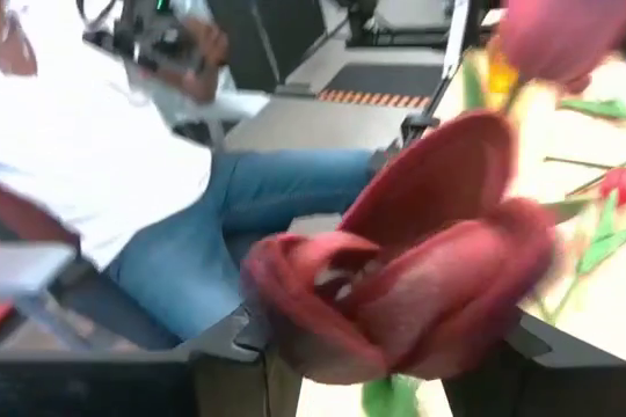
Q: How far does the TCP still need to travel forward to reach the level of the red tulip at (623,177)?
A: Moving straight along its axis, the tool tip reaches the level of the red tulip at (623,177) after 12.0 in.
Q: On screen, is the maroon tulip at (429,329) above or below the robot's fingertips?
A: The maroon tulip at (429,329) appears below the robot's fingertips in the image.
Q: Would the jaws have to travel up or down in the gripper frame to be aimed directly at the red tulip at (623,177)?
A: To aim directly at the red tulip at (623,177), the end effector must shift, in its own frame, down.
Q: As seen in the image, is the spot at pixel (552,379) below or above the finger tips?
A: The spot at pixel (552,379) appears below the finger tips in the image.
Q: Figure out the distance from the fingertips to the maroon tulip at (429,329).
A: The separation between the fingertips and the maroon tulip at (429,329) measures 1.7 in.
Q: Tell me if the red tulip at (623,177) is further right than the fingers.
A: Yes.
